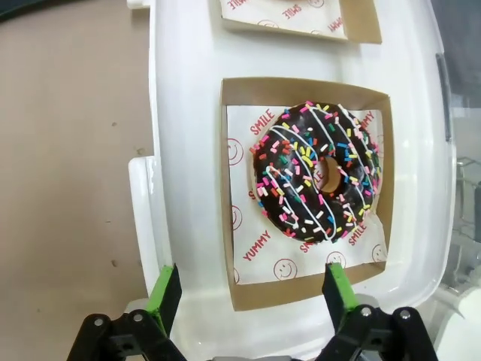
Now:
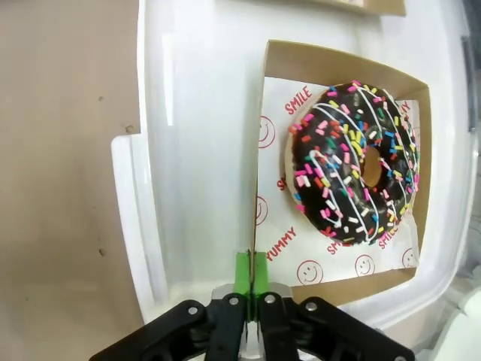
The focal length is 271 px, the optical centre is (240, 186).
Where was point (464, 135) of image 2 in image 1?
[442, 144]
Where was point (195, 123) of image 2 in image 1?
[199, 146]
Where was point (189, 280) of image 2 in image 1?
[196, 286]
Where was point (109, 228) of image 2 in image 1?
[123, 240]
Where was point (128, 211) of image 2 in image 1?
[143, 223]
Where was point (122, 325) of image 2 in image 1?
hidden
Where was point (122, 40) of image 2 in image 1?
[132, 72]
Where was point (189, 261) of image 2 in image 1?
[196, 268]
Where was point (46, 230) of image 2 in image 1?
[63, 243]
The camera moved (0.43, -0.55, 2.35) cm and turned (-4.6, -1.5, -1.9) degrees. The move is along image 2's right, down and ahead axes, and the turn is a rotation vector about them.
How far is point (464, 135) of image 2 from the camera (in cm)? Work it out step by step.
Match in image 1: (442, 144)
Lens distortion: too large to triangulate
Depth ≈ 19.4 cm
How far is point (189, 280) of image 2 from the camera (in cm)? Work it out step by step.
Match in image 1: (196, 286)
Lens distortion: too large to triangulate
Depth ≈ 16.9 cm
